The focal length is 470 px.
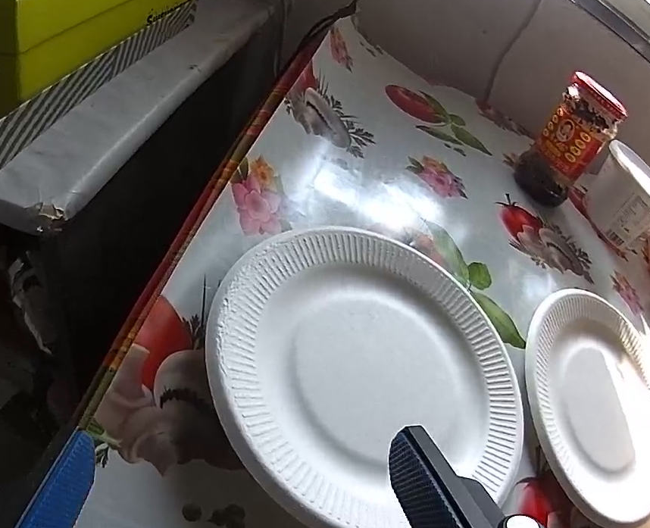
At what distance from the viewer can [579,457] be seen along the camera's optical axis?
0.245 meters

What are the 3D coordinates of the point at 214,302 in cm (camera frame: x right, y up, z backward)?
(-4.9, -1.7, -20.3)

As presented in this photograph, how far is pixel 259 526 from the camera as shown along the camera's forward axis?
0.534 ft

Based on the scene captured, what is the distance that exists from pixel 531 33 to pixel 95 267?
23.72 inches

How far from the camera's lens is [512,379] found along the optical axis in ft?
0.814

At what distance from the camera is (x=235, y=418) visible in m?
0.165

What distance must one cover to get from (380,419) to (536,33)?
22.51 inches

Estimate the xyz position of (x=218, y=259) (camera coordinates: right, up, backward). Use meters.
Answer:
(-0.053, 0.003, -0.229)

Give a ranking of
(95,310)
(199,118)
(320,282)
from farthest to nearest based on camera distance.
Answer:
(199,118) > (95,310) > (320,282)

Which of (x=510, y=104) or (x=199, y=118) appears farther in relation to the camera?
(x=510, y=104)

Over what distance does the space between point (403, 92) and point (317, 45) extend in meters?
0.141

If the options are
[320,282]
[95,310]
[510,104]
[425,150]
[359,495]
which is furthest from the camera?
[510,104]

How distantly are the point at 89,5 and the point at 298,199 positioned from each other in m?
0.192

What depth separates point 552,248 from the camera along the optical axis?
395 millimetres

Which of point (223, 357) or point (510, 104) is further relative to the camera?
point (510, 104)

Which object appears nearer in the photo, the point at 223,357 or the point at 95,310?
the point at 223,357

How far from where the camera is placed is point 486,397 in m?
0.240

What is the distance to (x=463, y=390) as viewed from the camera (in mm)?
244

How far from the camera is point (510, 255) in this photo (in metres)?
0.352

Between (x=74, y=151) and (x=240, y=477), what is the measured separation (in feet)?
0.734

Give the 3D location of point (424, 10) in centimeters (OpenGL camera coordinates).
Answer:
(14.4, 33.2, -54.1)

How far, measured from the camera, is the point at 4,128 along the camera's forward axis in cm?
21.3

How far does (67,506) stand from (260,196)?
0.697 feet
